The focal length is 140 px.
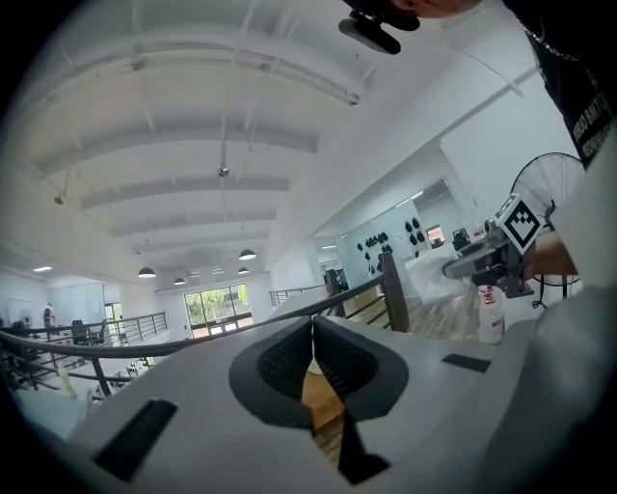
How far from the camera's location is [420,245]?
272.1cm

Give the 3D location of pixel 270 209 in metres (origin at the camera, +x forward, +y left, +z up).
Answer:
(4.285, 1.200, 1.132)

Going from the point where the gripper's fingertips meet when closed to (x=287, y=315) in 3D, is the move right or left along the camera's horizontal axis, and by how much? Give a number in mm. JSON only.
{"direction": "left", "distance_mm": 161}

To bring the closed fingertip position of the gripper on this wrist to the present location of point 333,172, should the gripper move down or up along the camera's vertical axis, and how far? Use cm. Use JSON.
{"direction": "up", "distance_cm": 136.2}

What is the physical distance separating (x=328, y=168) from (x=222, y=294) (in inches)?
228.51

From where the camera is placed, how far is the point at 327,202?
8.506 feet

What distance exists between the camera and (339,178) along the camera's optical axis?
2.28 m

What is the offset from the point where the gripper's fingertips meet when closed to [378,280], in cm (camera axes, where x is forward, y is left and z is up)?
(137.5, -73.9, -31.1)

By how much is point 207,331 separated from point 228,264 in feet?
9.79

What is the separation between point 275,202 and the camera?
398.6cm

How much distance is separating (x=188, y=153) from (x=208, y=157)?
0.35 meters

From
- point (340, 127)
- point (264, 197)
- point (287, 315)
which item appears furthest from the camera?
point (264, 197)

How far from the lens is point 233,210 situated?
143.79 inches

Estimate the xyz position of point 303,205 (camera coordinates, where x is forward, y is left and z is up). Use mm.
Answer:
(3205, 149, 923)

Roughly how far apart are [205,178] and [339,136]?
2.62 meters

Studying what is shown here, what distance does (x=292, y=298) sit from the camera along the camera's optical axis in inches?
93.92

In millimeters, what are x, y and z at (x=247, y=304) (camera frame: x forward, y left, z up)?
(5555, 2595, -2389)

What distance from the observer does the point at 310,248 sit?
12.621 feet

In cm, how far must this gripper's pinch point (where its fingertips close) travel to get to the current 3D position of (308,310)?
100.7

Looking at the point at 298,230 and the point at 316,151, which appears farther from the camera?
the point at 298,230

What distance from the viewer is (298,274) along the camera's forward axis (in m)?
4.12

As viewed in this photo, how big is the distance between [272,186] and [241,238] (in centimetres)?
236.7

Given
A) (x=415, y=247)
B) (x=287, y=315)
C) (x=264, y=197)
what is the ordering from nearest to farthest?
(x=287, y=315) < (x=415, y=247) < (x=264, y=197)

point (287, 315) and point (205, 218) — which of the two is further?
point (205, 218)

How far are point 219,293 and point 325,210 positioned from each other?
17.387 feet

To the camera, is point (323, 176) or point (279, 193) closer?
point (323, 176)

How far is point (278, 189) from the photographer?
335.3 centimetres
